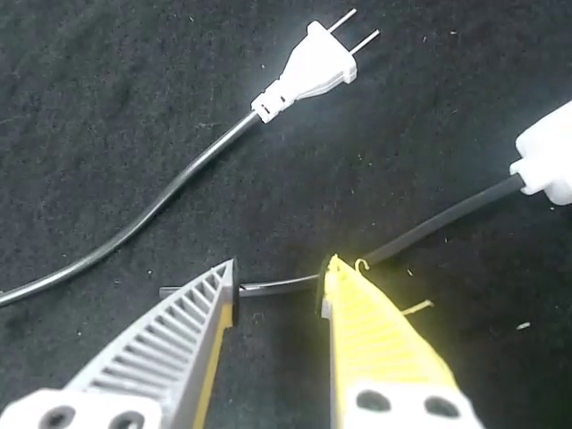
the outlet socket at [550, 164] depth from viewpoint	4.9 in
the loose two-prong plug at [313, 63] depth	5.8 in
viewer distance to point [136, 118]	6.5 in
point [500, 191] depth (from camera)	5.5 in
the thinner black lead at [273, 286] z-depth	5.7 in
distance camera to point [188, 232]	6.1 in
closer one (point [146, 364], point [283, 270])	point [146, 364]
point [497, 171] depth from viewpoint	5.6 in
